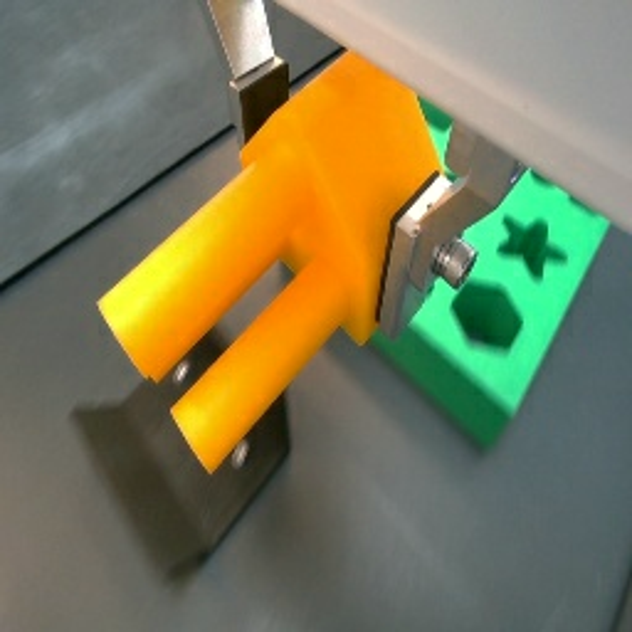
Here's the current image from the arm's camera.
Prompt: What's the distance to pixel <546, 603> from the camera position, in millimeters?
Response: 247mm

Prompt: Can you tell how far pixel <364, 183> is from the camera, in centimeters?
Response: 12.5cm

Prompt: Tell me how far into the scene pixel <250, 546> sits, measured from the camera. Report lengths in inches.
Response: 10.5in

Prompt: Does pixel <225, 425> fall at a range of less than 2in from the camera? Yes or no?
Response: no

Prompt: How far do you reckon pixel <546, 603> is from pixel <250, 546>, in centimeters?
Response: 19.6cm

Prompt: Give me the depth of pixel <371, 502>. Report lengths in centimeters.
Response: 27.8cm

